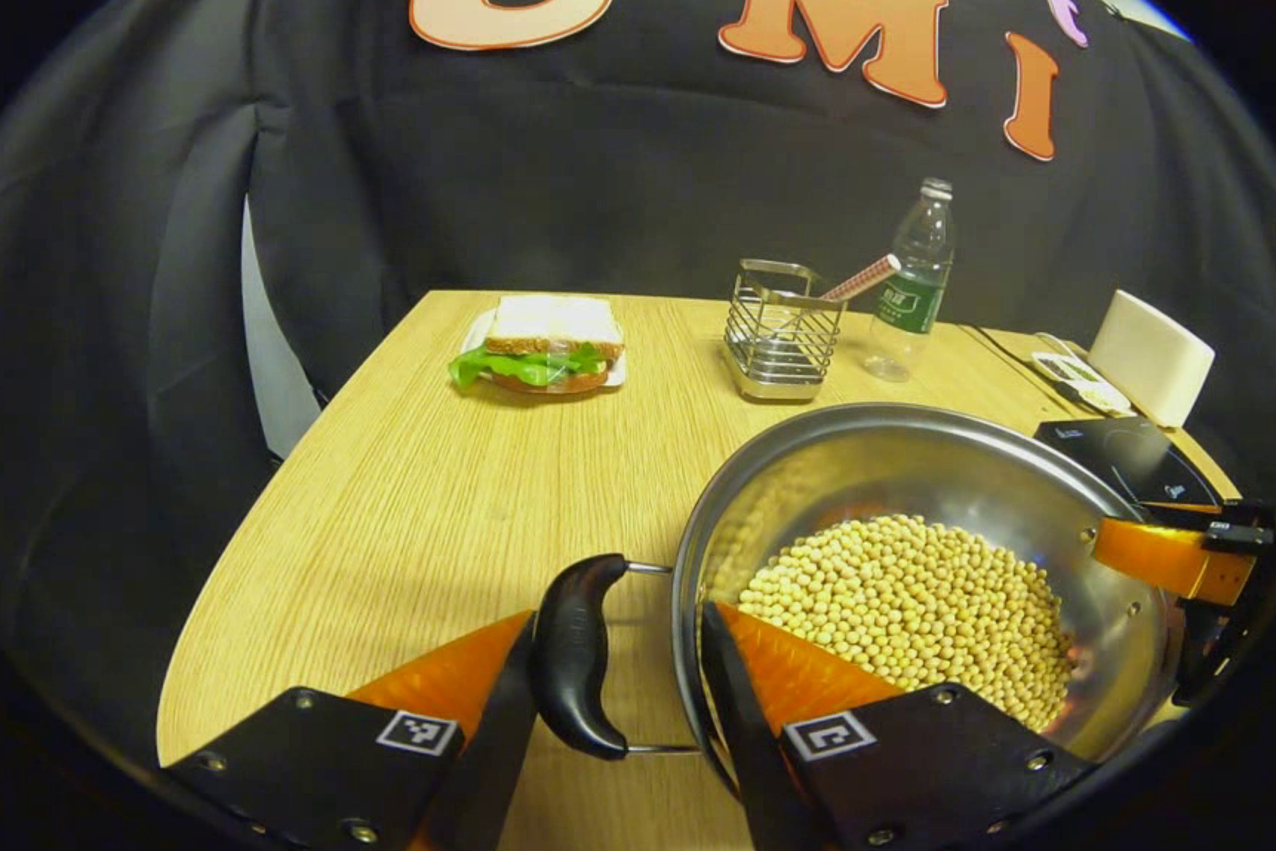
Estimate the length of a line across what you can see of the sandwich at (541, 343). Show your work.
Real size: about 10.5 cm
Edge pixels: (484, 340), (623, 349)
Apparent size = sqrt((623 - 484)^2 + (349 - 340)^2) = 139 px
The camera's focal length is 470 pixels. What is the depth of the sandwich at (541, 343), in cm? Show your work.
Distance from the camera = focal length * real size / apparent size = 470 * 10.5 / 139 = 35.5 cm
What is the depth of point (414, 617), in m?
0.181
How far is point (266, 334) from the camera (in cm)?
52.4
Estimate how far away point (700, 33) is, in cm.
44.1
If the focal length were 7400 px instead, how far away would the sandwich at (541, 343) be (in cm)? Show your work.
Distance from the camera = focal length * real size / apparent size = 7400 * 10.5 / 139 = 559.0 cm
